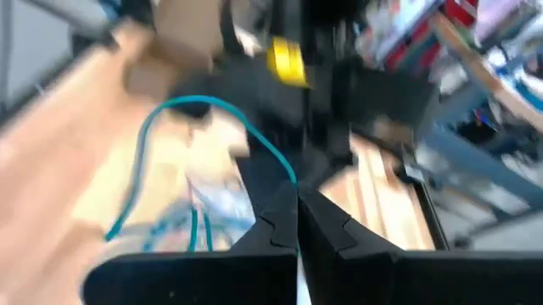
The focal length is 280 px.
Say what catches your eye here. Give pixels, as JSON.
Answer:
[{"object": "teal rubber band", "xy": [200, 99]}]

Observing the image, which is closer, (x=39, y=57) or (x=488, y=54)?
(x=39, y=57)

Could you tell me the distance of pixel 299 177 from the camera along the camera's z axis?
6.45 inches

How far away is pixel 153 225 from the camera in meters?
0.317

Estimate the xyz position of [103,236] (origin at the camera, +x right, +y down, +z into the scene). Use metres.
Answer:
(-0.175, 0.089, 0.284)

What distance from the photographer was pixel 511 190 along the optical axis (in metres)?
1.570

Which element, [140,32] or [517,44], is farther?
[517,44]

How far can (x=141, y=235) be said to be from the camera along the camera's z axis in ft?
0.994

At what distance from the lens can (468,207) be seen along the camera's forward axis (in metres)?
2.454

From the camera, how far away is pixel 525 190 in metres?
1.564

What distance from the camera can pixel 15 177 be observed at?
275 mm

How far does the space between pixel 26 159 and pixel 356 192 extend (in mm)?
508

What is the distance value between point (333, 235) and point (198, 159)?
358mm

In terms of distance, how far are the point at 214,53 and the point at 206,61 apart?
19mm

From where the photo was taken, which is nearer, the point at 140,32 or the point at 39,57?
the point at 39,57

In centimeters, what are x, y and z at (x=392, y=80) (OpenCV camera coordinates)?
(6.8, -4.0, 15.4)

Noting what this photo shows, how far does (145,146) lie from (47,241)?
0.151 metres

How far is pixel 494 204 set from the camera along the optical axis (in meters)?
1.882
